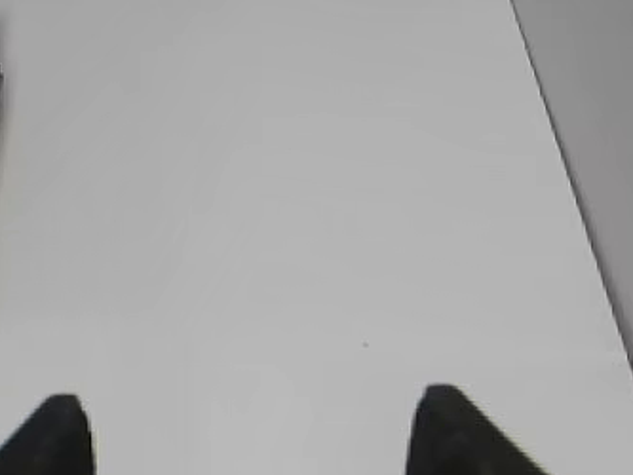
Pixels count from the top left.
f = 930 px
**Question:** what depth is the wall at pixel x=605, y=230 at
Answer in cm. A rough figure will do.
**Answer:** 49

**Question:** I want to know how far pixel x=417, y=297 is from the camera. Answer in cm. A rough figure will do.
**Answer:** 45

**Question:** From this vantage point, how far off is pixel x=576, y=50 in cm? A rough figure will do.
**Answer:** 53

**Question:** Order pixel x=584, y=346 and pixel x=377, y=92 by distance to the camera: which is closest?
**Answer:** pixel x=584, y=346

**Question:** Does pixel x=438, y=409 appear closer to the camera than pixel x=557, y=417 in this picture? Yes or no?
**Answer:** yes

**Question:** What's the distance from my viewpoint to pixel x=436, y=455 in cm? A rough figure will do.
**Answer:** 11

**Question:** Determine the distance from pixel x=438, y=409 to the wall at pixel x=605, y=230. Answer in cm. A rough figure will do.
**Answer:** 40

**Question:** Estimate the distance that separates pixel x=584, y=346 and pixel x=377, y=92. Answer in cm. A rough figure will do.
**Answer:** 19

